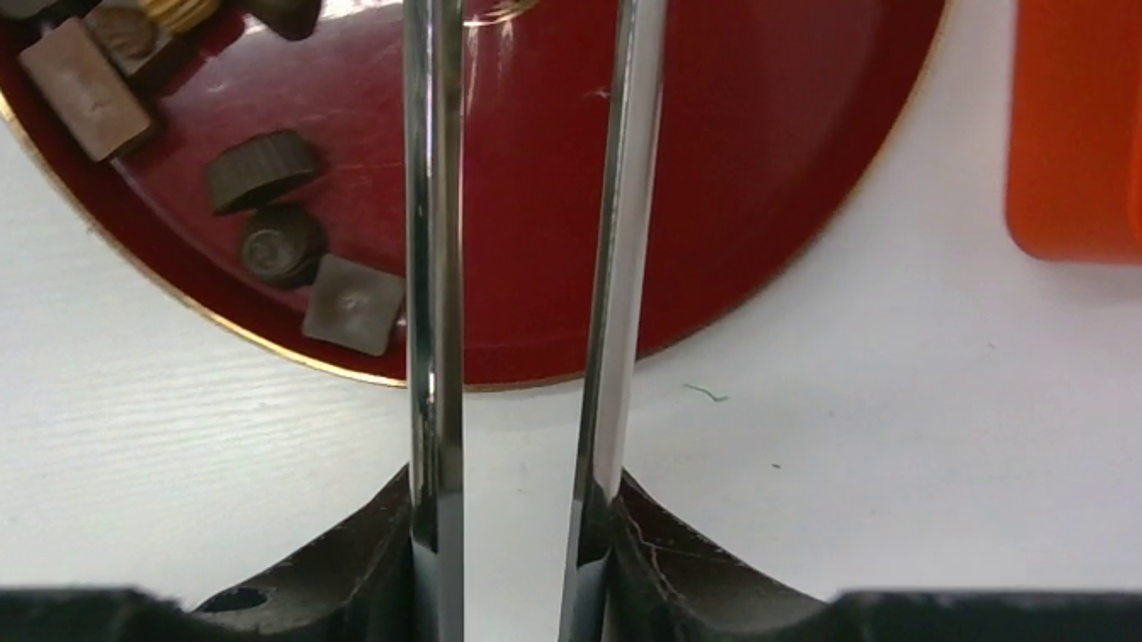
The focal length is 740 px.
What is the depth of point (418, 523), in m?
0.105
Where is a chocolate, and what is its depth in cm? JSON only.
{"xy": [90, 97], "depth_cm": 21.8}
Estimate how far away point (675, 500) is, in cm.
27.6
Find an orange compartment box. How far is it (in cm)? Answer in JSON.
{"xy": [1125, 152], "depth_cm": 21.3}
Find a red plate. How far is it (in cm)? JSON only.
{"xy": [801, 41], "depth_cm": 24.3}
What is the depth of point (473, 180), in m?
0.245
